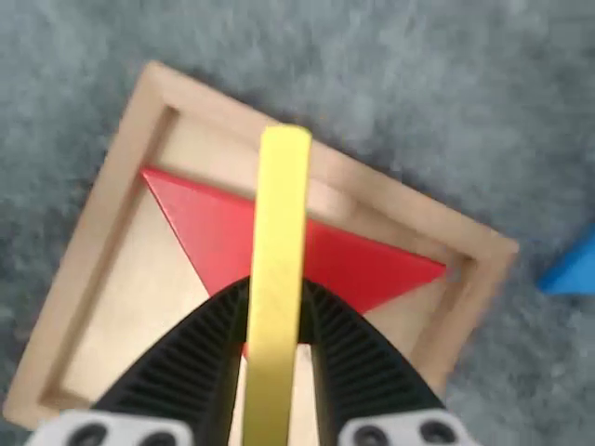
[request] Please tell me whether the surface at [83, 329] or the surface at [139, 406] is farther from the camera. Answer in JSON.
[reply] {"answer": "surface at [83, 329]"}
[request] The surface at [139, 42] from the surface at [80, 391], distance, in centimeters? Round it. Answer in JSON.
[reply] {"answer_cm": 12}
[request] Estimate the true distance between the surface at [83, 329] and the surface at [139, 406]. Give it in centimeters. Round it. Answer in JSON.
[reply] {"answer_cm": 8}
